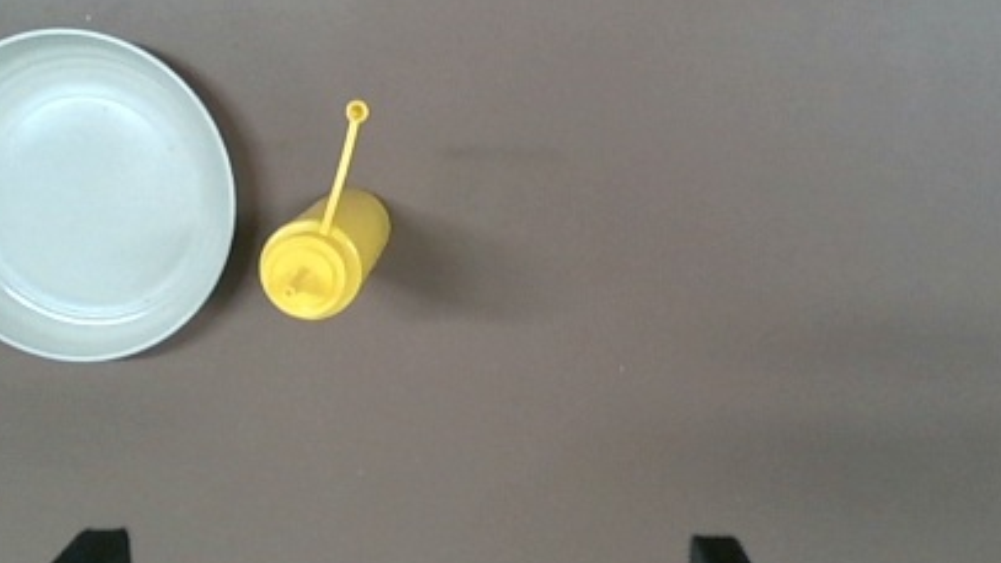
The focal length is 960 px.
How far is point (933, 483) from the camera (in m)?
0.59
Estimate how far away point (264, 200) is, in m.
0.58
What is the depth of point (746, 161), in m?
0.56
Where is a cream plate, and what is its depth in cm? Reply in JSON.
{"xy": [67, 175], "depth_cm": 57.6}
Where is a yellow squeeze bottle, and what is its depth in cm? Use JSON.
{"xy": [318, 256], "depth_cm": 42.2}
